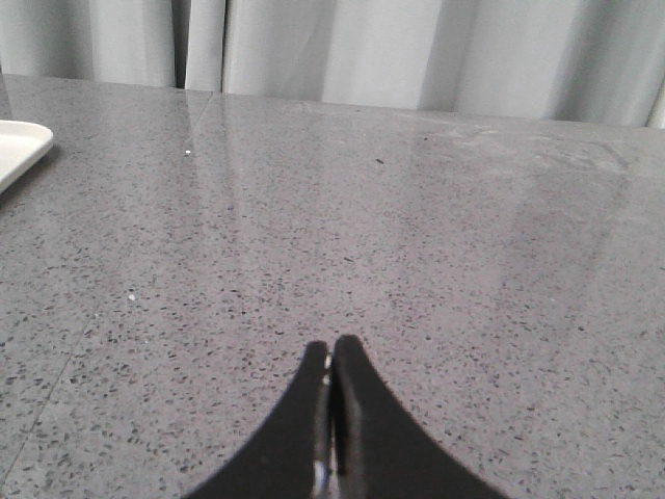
For the spot at (117, 267) versus the spot at (180, 149), the deeper object is the spot at (180, 149).
The spot at (649, 357) has a depth from the camera of twenty-five centimetres.
The real-world distance between the spot at (180, 149) and the spot at (649, 357) is approximately thirty-five centimetres.
